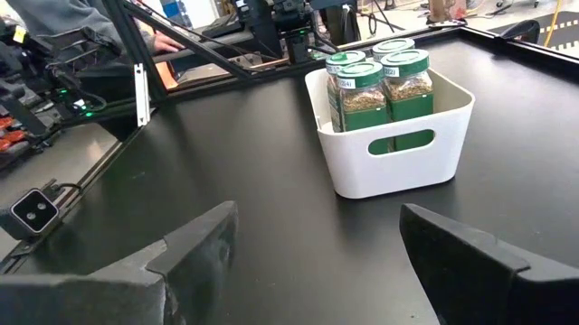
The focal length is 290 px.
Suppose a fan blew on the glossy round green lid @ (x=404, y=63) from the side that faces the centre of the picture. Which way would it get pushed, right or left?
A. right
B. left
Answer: A
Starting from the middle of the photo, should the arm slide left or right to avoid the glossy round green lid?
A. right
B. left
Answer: B
